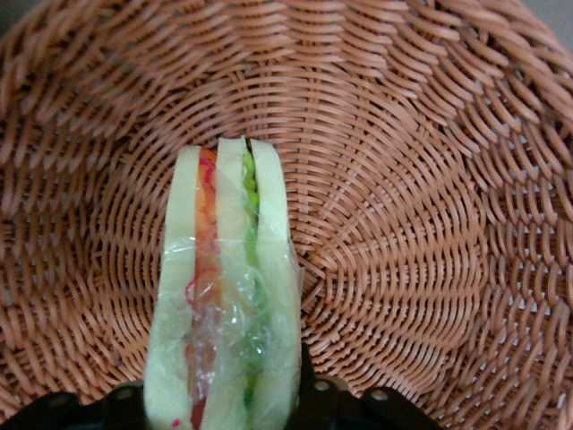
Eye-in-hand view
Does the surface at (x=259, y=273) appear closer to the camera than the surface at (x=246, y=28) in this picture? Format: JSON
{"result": true}
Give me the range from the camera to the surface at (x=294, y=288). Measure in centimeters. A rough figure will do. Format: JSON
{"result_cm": 13}
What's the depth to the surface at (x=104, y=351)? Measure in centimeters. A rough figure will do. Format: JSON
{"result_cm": 19}
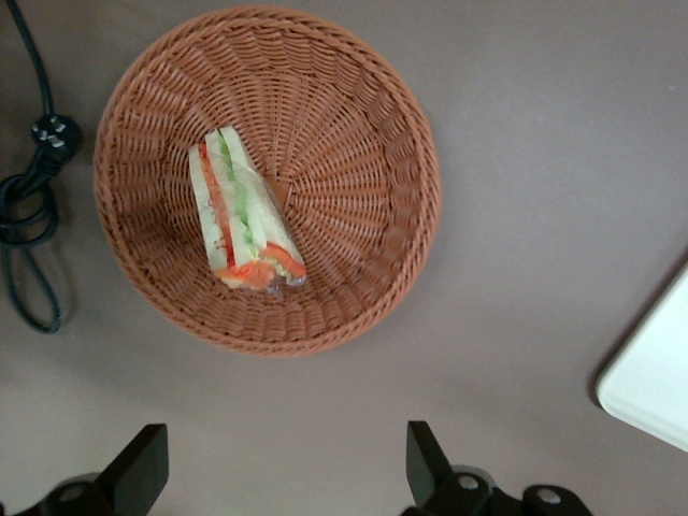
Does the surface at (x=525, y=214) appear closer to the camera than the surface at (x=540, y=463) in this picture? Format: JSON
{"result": true}
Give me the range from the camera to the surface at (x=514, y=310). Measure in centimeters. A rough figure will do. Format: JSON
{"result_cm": 43}
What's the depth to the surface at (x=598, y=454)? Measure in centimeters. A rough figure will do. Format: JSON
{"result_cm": 47}
